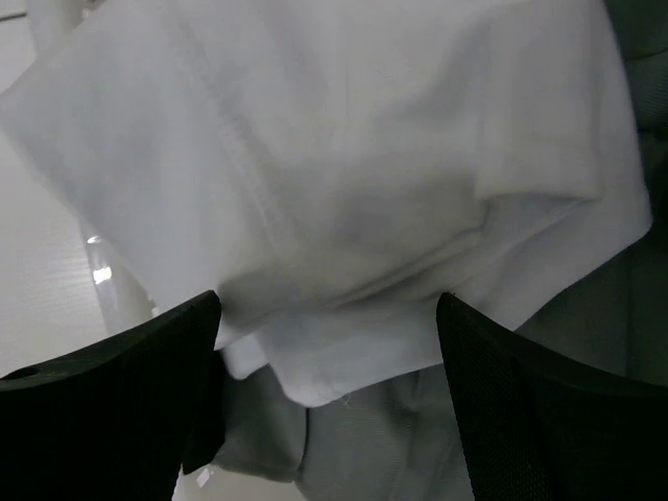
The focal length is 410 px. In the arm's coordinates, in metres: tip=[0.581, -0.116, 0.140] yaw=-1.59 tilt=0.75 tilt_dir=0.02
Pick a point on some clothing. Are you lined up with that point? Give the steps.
Clothing: at (344, 157)
Spot straight below the gripper: (327, 300)
Error right in the picture ≈ 0.007 m
Error up in the picture ≈ 0.049 m
Picture right, in the arm's axes = (cos(yaw), sin(yaw)) = (cos(-1.59), sin(-1.59)) = (-0.019, -1.000)
Picture up, in the arm's axes = (-sin(yaw), cos(yaw)) = (1.000, -0.019)
Move = error right · picture right + error up · picture up = 0.007 · (-0.019, -1.000) + 0.049 · (1.000, -0.019) = (0.049, -0.008) m
New position = tip + move = (0.581, -0.116) + (0.049, -0.008) = (0.630, -0.124) m
Length of the move = √(0.049² + (-0.008)²) = 0.050 m
Lined up (within 0.02 m)? 0.050 ≥ 0.02, so no
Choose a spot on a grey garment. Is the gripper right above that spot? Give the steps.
Grey garment: at (366, 444)
Spot straight below the gripper: (327, 300)
Error right in the picture ≈ 0.015 m
Error up in the picture ≈ -0.074 m
Picture right, in the arm's axes = (cos(yaw), sin(yaw)) = (cos(-1.59), sin(-1.59)) = (-0.019, -1.000)
Picture up, in the arm's axes = (-sin(yaw), cos(yaw)) = (1.000, -0.019)
Move = error right · picture right + error up · picture up = 0.015 · (-0.019, -1.000) + (-0.074) · (1.000, -0.019) = (-0.074, -0.014) m
New position = tip + move = (0.581, -0.116) + (-0.074, -0.014) = (0.507, -0.130) m
Length of the move = √((-0.074)² + (-0.014)²) = 0.075 m
Lined up (within 0.02 m)? 0.075 ≥ 0.02, so no
